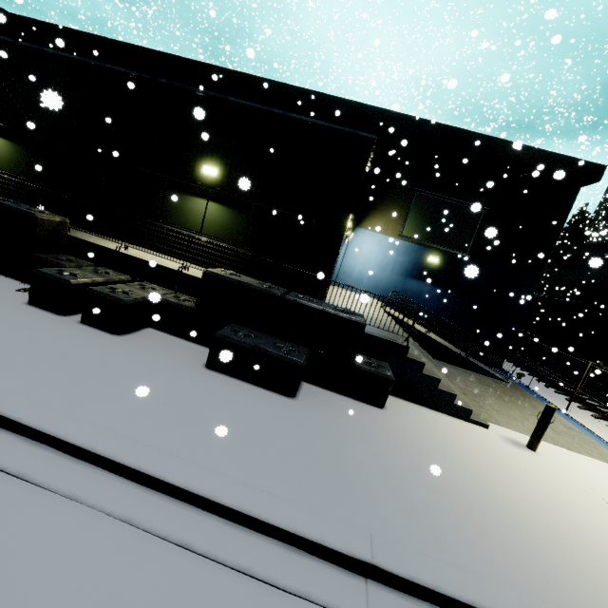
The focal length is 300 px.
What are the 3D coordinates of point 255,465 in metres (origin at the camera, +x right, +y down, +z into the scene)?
(-0.66, 2.18, 4.09)

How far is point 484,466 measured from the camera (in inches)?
230

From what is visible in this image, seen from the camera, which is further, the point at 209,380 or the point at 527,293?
the point at 527,293

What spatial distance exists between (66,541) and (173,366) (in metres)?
3.35

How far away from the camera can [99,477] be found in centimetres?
346

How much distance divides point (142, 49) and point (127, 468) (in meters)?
21.3

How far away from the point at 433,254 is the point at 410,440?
42.6 ft

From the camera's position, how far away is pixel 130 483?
3504 millimetres

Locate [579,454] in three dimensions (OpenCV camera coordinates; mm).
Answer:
(7121, 3899, 7871)

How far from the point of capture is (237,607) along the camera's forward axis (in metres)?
2.75

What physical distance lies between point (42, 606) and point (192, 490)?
1.35 meters

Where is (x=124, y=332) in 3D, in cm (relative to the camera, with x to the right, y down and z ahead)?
(-396, 64, 671)

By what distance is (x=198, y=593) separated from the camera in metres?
2.76

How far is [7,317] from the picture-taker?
5.93m

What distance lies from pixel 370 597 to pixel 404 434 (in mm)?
3351

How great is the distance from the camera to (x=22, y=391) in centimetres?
412

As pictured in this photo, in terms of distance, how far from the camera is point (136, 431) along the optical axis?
404 centimetres

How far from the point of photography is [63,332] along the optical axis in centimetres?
602

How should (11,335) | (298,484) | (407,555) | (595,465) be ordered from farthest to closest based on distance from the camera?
(595,465), (11,335), (298,484), (407,555)

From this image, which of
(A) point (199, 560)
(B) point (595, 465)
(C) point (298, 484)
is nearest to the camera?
(A) point (199, 560)

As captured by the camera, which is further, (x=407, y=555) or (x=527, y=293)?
(x=527, y=293)

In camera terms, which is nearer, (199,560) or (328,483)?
(199,560)

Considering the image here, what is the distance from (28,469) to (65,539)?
3.20ft
